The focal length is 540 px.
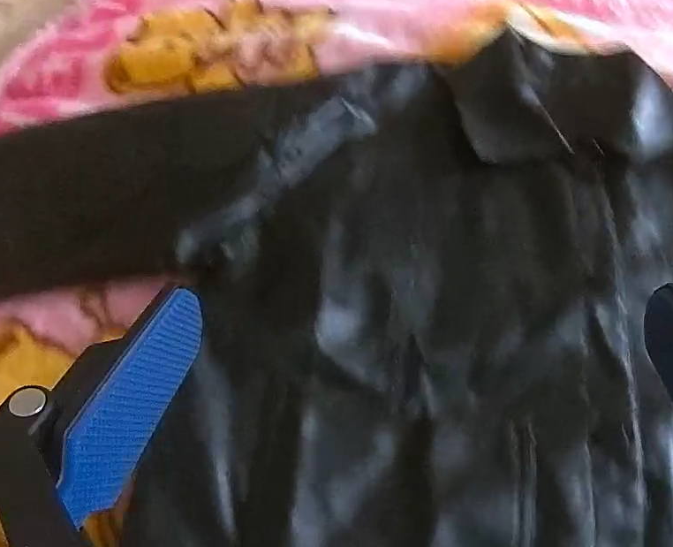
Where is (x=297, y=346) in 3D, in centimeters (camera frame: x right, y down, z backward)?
(-2.2, 4.0, -29.3)

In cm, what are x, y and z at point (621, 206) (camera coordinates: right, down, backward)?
(20.1, -4.1, -34.8)

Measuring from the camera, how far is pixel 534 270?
1.058 ft

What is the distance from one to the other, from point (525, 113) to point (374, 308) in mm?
191

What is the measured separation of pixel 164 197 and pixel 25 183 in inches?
4.74

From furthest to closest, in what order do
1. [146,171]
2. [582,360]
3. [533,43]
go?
[533,43] > [146,171] > [582,360]

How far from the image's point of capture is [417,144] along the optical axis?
37.9 centimetres

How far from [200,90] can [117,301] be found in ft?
0.595

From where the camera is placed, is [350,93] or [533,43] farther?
[533,43]

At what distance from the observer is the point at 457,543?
23.6 cm

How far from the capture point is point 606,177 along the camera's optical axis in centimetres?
36.0

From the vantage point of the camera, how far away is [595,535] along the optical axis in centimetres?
23.0

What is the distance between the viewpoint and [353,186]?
355 mm

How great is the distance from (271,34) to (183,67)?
9.2 cm

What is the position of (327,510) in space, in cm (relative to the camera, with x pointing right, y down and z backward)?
(-0.8, 11.5, -24.6)

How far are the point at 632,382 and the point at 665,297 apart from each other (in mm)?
214

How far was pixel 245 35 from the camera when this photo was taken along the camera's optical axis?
18.47 inches

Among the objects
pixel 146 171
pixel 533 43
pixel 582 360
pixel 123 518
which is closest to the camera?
pixel 123 518

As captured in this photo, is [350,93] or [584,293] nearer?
[584,293]

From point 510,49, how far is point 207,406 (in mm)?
347

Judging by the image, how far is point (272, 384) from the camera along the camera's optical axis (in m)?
0.283

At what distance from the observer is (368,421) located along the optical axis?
0.907ft

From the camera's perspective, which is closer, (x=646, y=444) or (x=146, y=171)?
(x=646, y=444)
